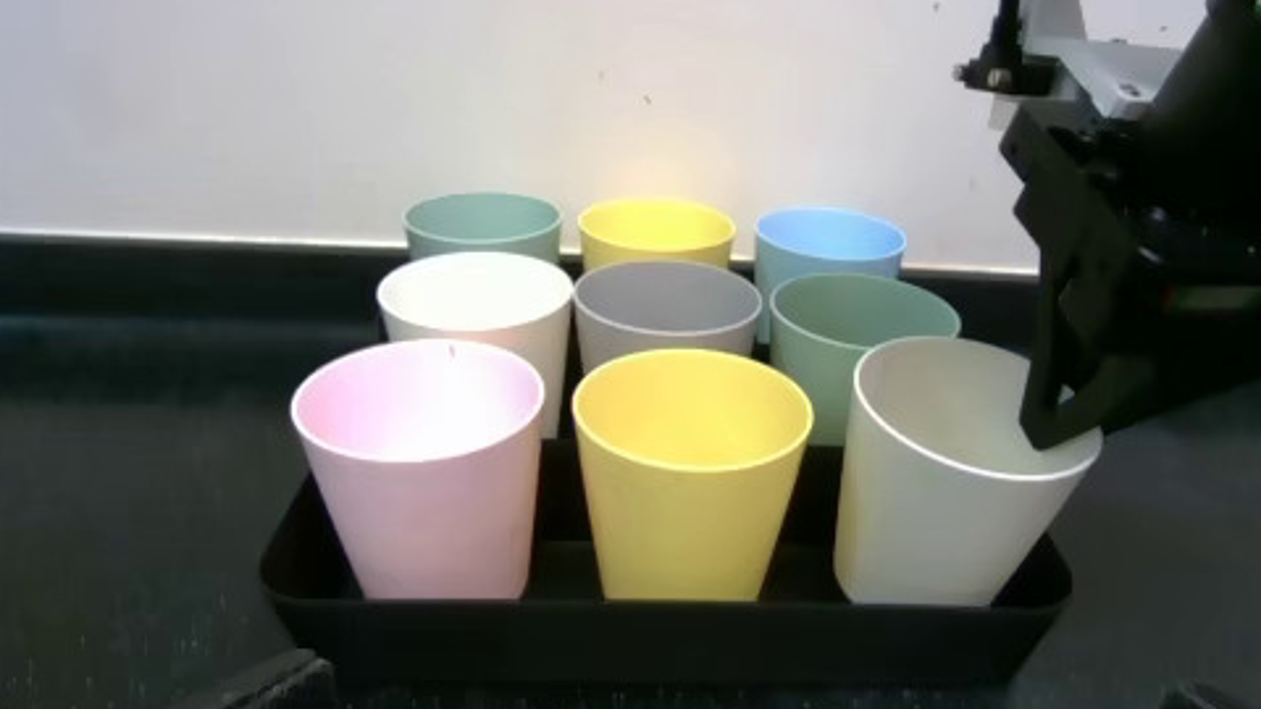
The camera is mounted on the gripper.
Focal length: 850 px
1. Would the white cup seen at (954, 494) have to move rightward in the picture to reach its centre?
No.
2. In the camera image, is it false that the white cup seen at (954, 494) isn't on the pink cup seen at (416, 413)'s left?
No.
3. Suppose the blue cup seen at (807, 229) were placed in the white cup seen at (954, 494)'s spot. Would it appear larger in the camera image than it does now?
Yes.
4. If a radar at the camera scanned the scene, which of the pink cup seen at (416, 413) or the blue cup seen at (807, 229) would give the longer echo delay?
The blue cup.
